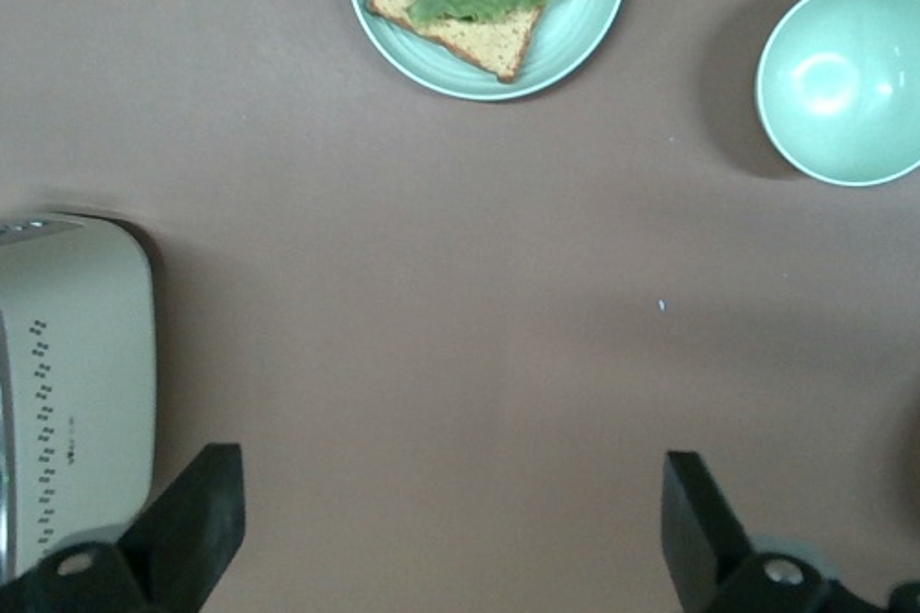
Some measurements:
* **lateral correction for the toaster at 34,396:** Left
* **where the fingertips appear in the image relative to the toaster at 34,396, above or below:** Below
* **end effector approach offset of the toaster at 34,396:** 25 cm
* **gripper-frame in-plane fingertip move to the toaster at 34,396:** 26 cm left, 6 cm down
